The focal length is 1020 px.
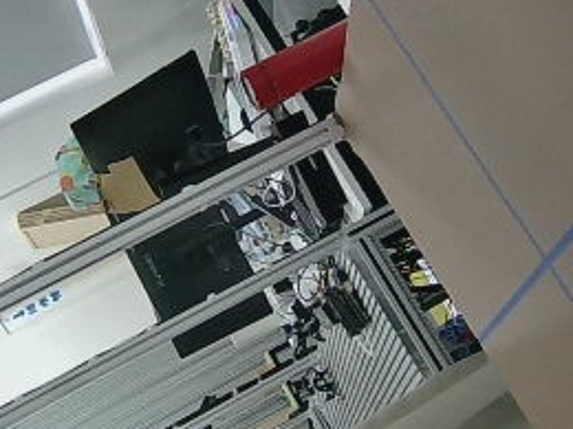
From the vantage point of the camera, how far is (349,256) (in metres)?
2.154

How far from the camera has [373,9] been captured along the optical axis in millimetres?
1188

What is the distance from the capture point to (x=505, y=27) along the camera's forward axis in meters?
0.901

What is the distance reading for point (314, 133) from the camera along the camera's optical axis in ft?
5.045

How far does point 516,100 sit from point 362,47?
37.2 cm

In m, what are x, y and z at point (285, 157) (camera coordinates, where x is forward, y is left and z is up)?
(1.528, 0.002, 0.086)

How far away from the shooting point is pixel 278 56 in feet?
4.741

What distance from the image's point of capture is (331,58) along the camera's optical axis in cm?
144.8

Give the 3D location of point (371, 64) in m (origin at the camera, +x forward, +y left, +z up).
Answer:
(1.294, -0.108, 0.191)

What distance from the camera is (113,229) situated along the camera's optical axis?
149.0 cm

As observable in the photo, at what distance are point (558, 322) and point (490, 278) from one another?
0.499ft

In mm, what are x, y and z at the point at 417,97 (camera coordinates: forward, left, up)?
(1200, -155, 138)

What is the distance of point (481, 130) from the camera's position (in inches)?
41.96

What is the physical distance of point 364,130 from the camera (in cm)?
146.1
